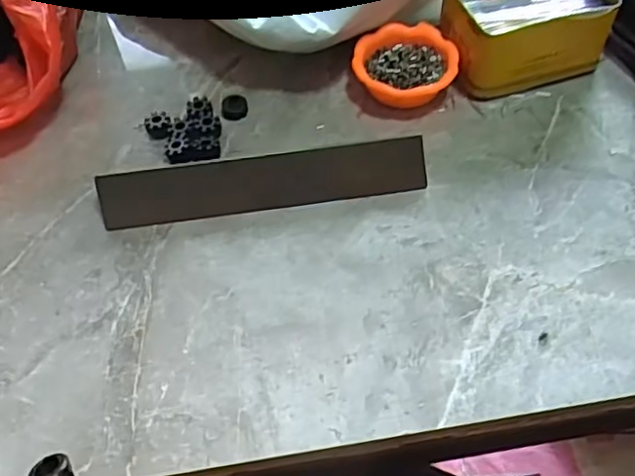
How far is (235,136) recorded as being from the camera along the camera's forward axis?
1.537ft

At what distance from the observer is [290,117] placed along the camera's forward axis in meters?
0.481

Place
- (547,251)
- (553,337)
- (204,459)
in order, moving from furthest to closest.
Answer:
(547,251) > (553,337) > (204,459)

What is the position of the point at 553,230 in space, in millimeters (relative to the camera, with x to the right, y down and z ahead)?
(154, -5, 411)

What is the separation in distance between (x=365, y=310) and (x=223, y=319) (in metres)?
0.085

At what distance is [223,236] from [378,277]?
0.105 meters

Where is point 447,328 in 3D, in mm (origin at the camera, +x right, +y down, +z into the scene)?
(76, 53, 371)

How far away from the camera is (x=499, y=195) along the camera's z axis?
429mm

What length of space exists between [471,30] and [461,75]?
0.035 m

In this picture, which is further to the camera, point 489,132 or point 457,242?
point 489,132

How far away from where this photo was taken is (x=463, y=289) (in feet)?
1.265

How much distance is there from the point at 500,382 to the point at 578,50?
27.4 cm

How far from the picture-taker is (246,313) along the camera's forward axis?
0.380m

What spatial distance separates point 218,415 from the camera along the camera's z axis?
343mm

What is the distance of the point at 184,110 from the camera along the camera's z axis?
1.569ft

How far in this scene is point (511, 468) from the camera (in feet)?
3.592

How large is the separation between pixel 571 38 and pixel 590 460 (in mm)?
896

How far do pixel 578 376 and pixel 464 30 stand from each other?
0.261 m

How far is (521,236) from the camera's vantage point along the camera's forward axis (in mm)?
408

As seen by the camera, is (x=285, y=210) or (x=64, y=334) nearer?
(x=64, y=334)

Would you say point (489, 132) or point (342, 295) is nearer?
point (342, 295)

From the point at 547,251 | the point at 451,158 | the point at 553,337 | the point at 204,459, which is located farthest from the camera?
the point at 451,158

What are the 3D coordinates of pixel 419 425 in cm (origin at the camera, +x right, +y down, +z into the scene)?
(5.5, 10.0, 33.6)
